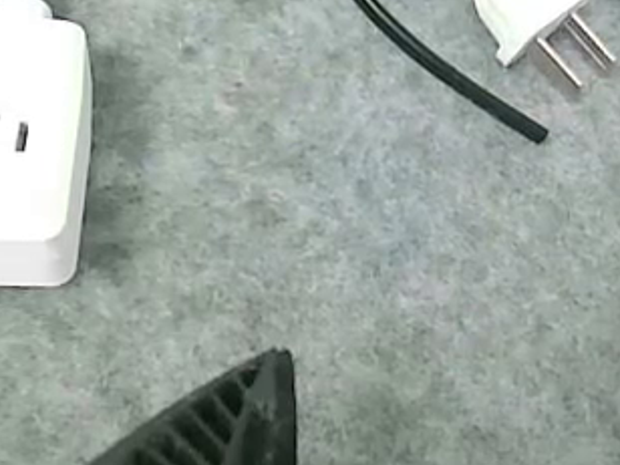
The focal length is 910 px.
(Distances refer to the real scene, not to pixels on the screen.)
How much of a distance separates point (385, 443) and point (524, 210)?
58 mm

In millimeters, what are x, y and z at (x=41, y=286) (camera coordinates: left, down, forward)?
(50, 10, 172)

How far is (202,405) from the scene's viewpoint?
0.370 feet

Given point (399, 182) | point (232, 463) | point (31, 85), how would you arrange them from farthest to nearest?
point (399, 182)
point (31, 85)
point (232, 463)

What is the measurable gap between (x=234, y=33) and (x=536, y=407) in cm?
10.1

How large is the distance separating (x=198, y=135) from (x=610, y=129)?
0.091m

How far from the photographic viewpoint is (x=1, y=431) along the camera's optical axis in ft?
0.533

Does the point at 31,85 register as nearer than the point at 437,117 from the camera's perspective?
Yes

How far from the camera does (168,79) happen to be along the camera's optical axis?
0.191 m

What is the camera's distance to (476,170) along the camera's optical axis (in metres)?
0.191

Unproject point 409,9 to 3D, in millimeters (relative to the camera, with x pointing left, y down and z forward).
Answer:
(-23, -51, 205)

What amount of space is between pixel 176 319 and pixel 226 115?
0.146 feet

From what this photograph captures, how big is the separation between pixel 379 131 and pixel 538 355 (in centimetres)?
5.7

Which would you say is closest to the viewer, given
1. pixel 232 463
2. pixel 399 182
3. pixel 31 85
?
pixel 232 463

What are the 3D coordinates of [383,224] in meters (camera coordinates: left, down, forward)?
(-0.015, -0.002, 0.184)

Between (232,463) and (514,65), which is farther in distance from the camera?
(514,65)

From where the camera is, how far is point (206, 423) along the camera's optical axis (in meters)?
0.111

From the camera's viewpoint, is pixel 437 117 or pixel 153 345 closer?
pixel 153 345

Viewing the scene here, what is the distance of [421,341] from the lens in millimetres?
176

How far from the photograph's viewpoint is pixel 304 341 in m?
0.173

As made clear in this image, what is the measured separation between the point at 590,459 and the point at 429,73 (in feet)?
0.287

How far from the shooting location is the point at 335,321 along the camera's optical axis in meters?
0.175

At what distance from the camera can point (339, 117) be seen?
0.192 metres
